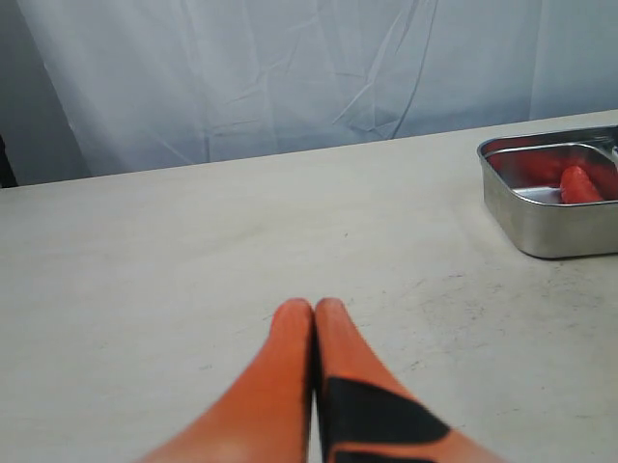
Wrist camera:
What's the distance to the sausage at pixel [578, 184] from the camera position?
Answer:
Roughly 0.513 meters.
Which is farther out, the pale curtain at pixel [291, 68] or the lunch box at pixel [550, 236]?
Answer:
My answer is the pale curtain.
what is distance of the point at [407, 305] to the camera
Answer:
It's about 0.406 meters away.
camera to the point at [48, 333] distance pls
Answer:
About 0.423 meters.
Calculate the distance from the pale curtain at pixel [291, 68] to the sausage at pixel [578, 184].
Answer:
~0.420 meters
How much deeper does the point at [143, 224] sit in the image than the point at [388, 268]?
Answer:
My estimate is 0.120 meters.
Please report the distance between the lens and the point at [583, 248].
Answer:
Estimated at 0.425 meters.
How far off is the lunch box at pixel [550, 236] from the point at [388, 268]?
Answer:
They're about 0.144 meters apart.
